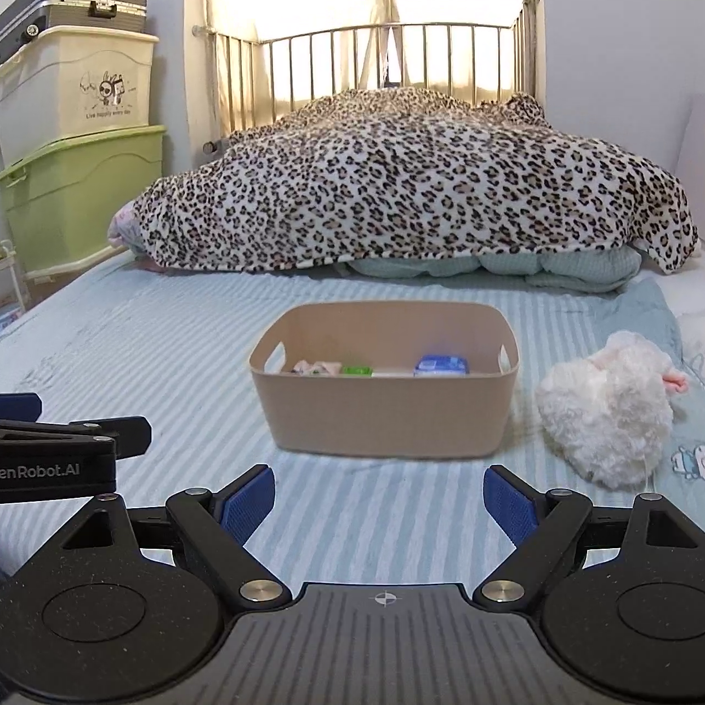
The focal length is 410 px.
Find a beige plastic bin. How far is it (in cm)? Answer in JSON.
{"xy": [364, 416], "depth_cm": 42.4}
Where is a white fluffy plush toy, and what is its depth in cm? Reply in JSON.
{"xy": [604, 407], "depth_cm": 38.8}
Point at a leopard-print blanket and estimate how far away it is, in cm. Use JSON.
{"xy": [419, 174], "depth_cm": 78.7}
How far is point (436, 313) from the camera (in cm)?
56.7
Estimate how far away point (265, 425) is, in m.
0.52
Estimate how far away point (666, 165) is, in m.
1.12
